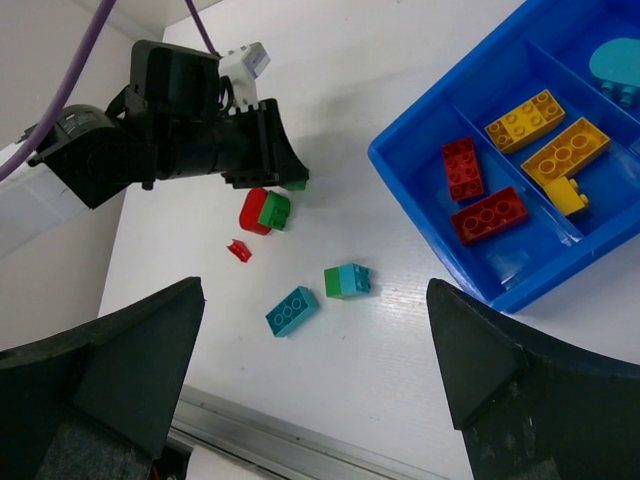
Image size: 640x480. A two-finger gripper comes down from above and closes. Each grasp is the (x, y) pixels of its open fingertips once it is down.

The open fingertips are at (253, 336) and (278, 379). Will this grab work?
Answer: No

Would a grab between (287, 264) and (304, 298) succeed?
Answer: No

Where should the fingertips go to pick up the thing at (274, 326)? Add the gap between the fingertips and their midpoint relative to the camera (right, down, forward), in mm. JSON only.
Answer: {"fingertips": [[283, 292], [311, 333]], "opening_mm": 68, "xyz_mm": [-40, 93, 488]}

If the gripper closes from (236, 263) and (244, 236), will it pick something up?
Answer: Yes

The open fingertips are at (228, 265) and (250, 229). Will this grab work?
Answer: No

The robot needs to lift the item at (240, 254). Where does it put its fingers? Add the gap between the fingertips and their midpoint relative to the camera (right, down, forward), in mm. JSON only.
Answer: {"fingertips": [[234, 260], [249, 240]], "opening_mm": 38, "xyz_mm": [-125, 20, 567]}

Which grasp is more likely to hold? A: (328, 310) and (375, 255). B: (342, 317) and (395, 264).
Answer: A

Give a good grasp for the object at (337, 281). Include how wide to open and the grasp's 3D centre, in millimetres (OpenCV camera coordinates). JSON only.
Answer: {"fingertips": [[349, 260], [355, 306]], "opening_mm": 54, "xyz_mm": [27, 52, 452]}

